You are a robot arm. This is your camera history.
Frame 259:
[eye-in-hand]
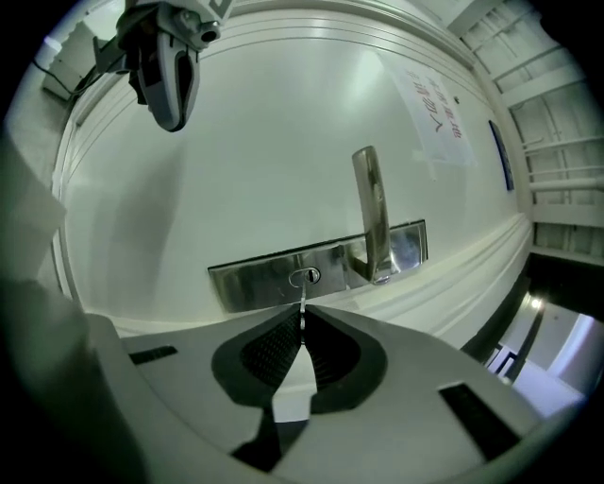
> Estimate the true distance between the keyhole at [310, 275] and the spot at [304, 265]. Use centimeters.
1.6 centimeters
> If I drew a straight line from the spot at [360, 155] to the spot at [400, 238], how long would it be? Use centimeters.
14.4 centimeters
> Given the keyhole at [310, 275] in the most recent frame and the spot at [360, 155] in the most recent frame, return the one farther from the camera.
the keyhole at [310, 275] in the most recent frame
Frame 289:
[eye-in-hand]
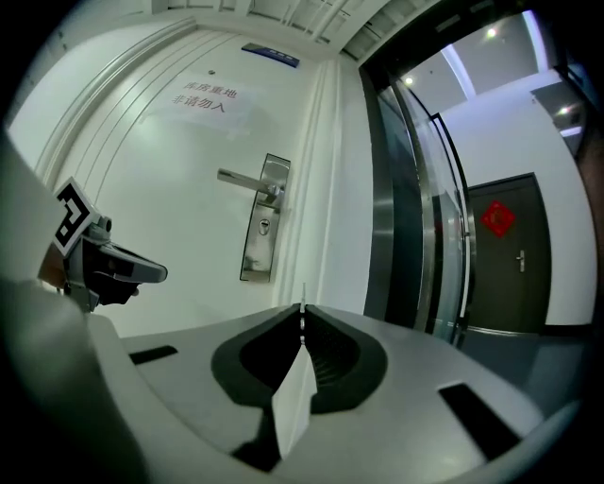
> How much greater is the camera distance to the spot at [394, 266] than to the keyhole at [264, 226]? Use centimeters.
5.4 centimeters
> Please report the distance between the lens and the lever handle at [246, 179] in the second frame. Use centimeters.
26.2 centimeters
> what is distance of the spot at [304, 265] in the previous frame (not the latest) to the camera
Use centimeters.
18.0 centimeters
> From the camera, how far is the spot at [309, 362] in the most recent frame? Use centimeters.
30.8 centimeters
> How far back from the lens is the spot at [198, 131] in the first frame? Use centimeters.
15.9 centimeters
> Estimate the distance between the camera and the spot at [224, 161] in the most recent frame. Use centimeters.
30.8 centimeters
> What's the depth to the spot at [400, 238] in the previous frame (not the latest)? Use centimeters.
19.1 centimeters
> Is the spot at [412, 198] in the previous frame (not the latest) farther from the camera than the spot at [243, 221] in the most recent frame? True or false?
false
